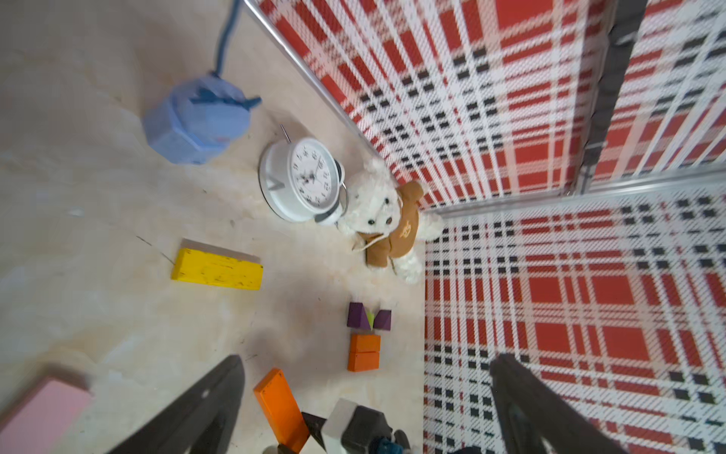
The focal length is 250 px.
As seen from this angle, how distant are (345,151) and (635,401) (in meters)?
0.80

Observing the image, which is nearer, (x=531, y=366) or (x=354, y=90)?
(x=354, y=90)

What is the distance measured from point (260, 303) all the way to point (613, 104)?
0.64 meters

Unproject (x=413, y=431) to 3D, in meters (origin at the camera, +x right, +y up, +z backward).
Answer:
(0.121, -0.491, -0.648)

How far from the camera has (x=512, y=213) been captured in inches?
32.20

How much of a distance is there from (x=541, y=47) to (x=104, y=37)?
0.56 m

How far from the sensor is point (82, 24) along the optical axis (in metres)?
0.21

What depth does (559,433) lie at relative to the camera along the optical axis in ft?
0.21

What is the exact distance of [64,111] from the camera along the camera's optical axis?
0.655 feet

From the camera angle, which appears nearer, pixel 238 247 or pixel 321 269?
pixel 238 247

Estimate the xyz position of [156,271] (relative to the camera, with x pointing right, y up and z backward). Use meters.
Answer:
(-0.196, -0.040, -0.238)

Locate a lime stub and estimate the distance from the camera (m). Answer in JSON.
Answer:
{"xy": [370, 319], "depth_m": 0.511}

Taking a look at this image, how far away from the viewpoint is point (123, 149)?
0.23 metres

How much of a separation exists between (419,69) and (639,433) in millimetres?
834

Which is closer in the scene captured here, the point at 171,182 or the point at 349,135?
the point at 171,182

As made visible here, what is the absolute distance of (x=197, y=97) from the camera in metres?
0.20

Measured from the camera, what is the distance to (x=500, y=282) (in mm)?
768

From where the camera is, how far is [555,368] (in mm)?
639
